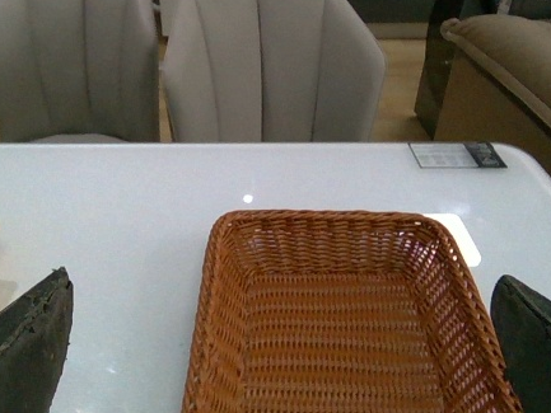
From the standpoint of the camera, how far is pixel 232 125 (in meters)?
1.117

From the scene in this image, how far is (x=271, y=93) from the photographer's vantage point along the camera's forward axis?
110.9cm

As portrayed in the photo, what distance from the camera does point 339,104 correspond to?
3.565 ft

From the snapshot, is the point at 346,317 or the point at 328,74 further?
the point at 328,74

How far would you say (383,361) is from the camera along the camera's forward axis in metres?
0.488

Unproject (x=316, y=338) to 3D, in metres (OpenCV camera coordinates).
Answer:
(0.039, 0.128, 0.504)

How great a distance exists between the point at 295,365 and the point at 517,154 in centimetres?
57.7

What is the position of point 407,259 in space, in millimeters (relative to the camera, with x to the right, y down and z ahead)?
(146, 59, 578)

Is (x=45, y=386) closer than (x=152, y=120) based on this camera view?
Yes

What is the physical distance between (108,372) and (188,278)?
5.28 inches

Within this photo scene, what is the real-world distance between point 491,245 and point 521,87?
2.741 ft

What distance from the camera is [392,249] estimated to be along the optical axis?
57.3 centimetres

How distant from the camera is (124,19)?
1.133 metres

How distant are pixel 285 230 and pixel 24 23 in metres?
1.004

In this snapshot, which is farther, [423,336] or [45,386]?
[423,336]

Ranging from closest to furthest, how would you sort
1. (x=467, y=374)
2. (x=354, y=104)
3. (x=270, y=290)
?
(x=467, y=374), (x=270, y=290), (x=354, y=104)

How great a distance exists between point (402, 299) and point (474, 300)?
0.090 metres

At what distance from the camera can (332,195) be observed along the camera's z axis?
0.719 m

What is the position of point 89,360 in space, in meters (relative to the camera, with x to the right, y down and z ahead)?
(-0.173, 0.143, 0.469)

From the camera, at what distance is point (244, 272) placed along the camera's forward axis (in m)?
0.552

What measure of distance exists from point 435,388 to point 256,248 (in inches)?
8.57

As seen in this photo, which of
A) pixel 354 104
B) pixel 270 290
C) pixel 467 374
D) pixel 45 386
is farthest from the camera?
pixel 354 104

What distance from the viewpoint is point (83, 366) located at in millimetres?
463
